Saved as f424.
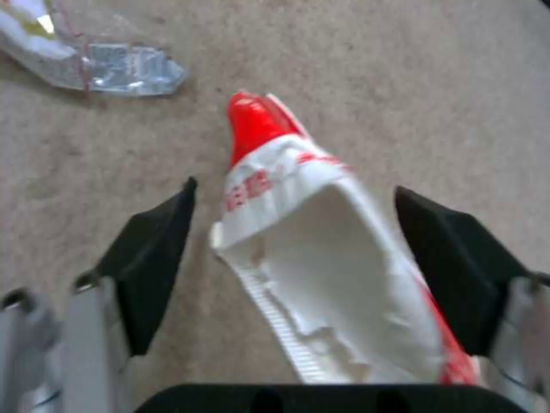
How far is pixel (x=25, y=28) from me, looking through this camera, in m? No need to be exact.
0.14 metres
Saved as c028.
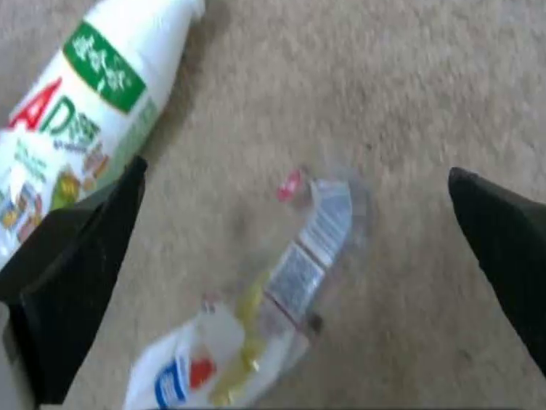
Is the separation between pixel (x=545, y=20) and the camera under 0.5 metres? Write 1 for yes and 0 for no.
1
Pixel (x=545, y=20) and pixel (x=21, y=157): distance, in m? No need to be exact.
0.27 metres
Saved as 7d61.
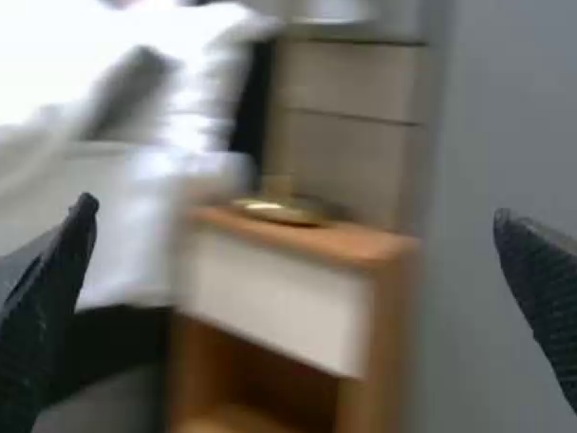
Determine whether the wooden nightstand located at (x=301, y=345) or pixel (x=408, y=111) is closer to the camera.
The wooden nightstand located at (x=301, y=345)
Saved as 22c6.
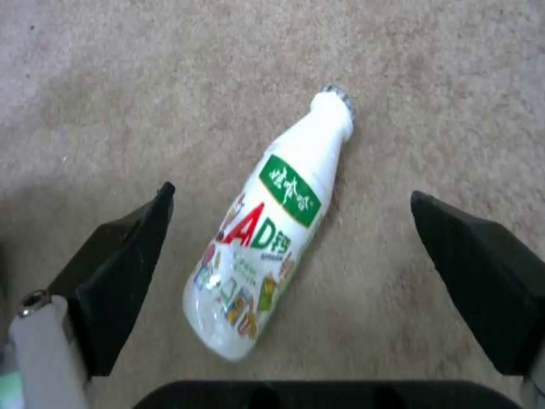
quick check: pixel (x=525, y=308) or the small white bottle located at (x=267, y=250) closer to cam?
Pixel (x=525, y=308)
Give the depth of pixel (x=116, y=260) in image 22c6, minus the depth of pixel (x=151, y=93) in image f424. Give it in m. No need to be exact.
-0.09 metres
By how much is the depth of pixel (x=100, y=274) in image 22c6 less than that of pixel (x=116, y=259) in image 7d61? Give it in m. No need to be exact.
0.70 metres
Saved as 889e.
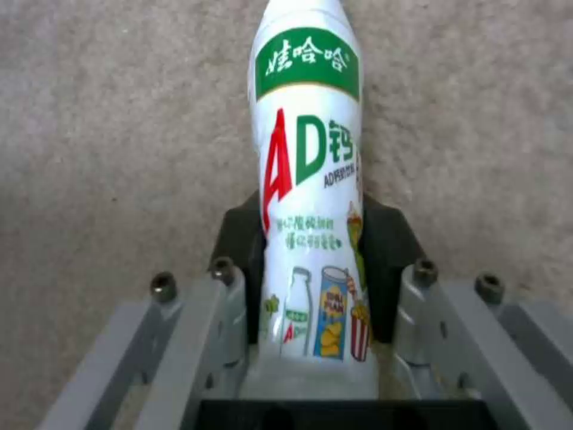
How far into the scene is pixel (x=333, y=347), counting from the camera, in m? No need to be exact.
0.09 metres
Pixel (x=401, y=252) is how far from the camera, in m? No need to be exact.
0.09 metres
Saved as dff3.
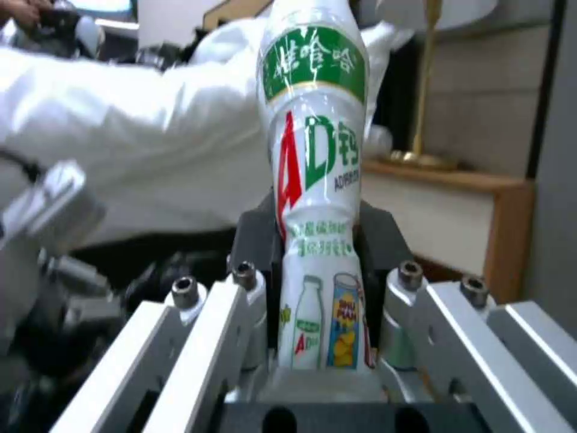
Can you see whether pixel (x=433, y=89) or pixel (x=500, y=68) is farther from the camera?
Pixel (x=433, y=89)
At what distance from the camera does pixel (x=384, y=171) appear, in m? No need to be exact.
0.79 metres
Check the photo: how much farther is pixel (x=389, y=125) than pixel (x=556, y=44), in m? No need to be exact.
0.33 metres
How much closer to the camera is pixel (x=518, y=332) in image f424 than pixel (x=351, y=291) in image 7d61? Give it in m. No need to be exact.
0.68 metres
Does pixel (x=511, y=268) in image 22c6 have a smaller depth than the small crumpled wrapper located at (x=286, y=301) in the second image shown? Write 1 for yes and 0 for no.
1
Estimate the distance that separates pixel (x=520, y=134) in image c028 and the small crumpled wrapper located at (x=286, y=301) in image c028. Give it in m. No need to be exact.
0.13 metres
